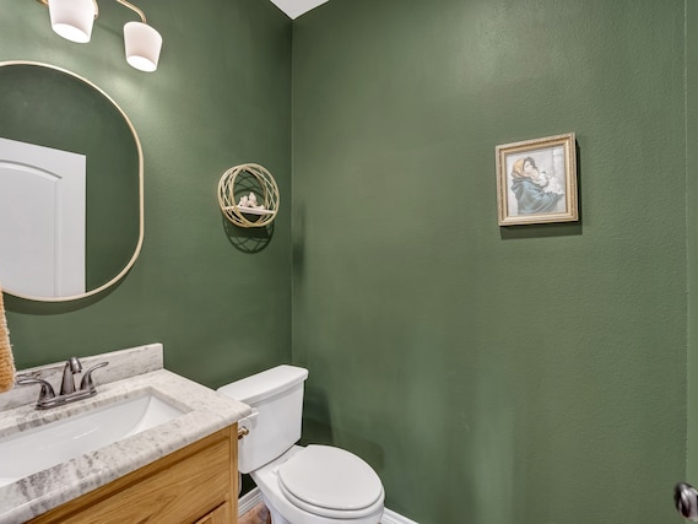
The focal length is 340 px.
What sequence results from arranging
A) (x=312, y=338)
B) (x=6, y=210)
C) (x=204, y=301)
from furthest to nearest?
(x=312, y=338), (x=204, y=301), (x=6, y=210)

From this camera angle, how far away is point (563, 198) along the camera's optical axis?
47.7 inches

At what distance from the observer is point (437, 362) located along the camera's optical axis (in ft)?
4.94

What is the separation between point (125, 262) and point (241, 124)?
2.80 ft

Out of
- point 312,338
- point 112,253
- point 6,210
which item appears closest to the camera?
point 6,210

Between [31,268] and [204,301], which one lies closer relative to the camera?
[31,268]

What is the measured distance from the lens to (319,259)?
186 centimetres

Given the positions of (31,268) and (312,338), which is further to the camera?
(312,338)

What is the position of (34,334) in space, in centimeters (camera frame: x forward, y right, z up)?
(106, -100, -23)

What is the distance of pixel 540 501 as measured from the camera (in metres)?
1.29

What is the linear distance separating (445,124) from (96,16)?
133 cm

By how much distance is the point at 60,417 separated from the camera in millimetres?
977

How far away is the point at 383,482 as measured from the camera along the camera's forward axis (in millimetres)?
1679

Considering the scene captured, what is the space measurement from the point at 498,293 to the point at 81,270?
1553mm

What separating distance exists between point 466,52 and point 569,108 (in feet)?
1.59

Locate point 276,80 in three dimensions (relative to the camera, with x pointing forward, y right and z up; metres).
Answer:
(1.86, -0.40, 1.01)

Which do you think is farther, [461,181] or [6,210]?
[461,181]

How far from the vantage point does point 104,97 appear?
1.21 m

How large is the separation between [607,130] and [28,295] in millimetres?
1974

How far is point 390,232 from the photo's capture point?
162 cm

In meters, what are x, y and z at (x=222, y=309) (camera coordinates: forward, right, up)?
(1.59, -0.60, -0.23)

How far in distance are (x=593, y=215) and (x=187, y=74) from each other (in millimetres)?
1715

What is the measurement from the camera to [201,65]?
1511 millimetres
